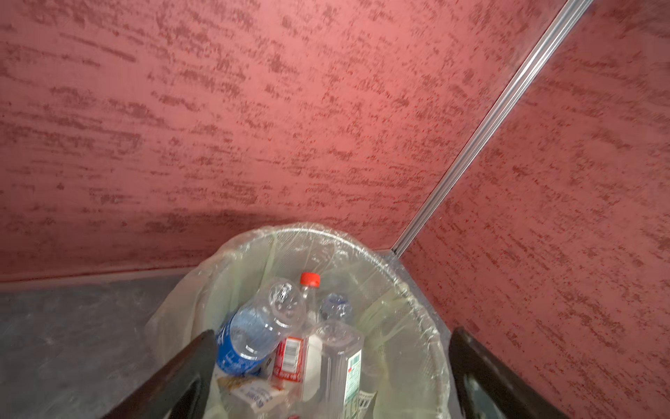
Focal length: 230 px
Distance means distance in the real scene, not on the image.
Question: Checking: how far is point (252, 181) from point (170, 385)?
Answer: ~0.432 m.

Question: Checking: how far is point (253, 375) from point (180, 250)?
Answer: ~0.324 m.

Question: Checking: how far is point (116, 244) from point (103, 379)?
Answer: ~0.206 m.

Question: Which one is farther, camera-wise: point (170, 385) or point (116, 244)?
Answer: Point (116, 244).

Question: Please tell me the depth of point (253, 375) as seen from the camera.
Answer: ~0.306 m.

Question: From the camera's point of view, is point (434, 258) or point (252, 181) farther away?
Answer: Point (434, 258).

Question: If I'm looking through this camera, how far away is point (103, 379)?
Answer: ~0.348 m.

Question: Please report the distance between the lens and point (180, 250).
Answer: ~0.507 m.

